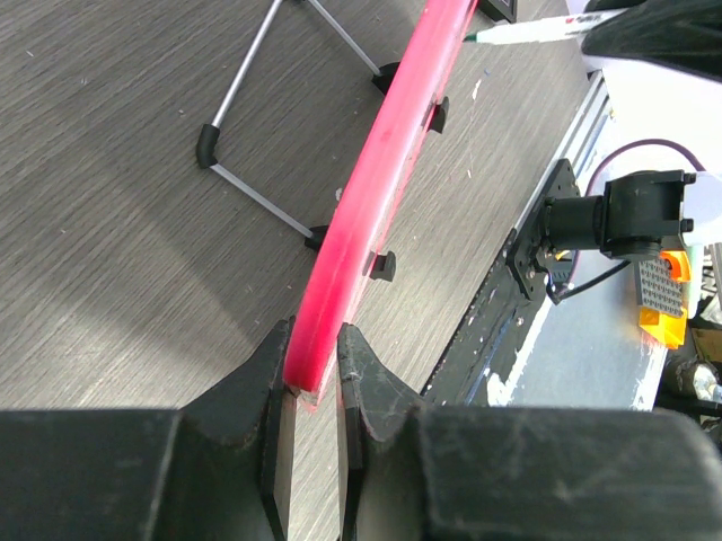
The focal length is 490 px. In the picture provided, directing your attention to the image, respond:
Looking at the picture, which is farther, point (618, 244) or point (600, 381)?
point (600, 381)

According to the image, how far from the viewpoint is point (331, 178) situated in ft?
1.181

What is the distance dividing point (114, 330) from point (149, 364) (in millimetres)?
28

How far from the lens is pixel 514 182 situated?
568 mm

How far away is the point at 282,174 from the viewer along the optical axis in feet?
1.075

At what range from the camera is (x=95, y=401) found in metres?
0.241

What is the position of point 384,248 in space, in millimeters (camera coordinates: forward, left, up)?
(405, -18, 18)

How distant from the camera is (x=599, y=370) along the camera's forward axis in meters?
0.753

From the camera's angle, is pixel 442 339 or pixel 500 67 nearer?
pixel 442 339

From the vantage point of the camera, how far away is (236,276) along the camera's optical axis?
30.2 cm

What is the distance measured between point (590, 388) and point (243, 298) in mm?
606

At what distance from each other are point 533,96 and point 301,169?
0.385 meters

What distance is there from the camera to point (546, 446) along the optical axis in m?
0.033

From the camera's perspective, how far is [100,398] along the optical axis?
243 millimetres

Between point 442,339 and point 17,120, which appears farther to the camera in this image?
point 442,339

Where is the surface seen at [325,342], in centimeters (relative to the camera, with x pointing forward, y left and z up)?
(11.1, 0.8, -1.6)

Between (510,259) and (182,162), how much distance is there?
38.7cm

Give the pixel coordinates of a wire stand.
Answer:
[263, 197]
